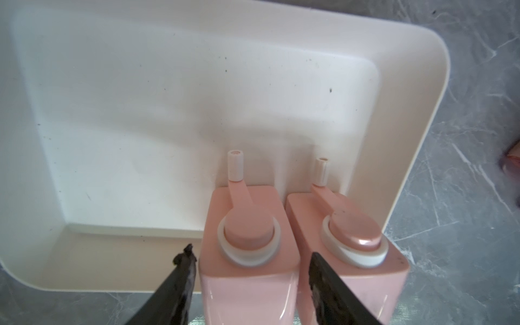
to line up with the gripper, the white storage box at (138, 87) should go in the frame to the right.
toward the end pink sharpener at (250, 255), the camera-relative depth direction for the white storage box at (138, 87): closer
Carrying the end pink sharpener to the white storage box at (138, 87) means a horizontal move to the left in the frame.
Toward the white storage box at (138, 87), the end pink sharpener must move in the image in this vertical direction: up.
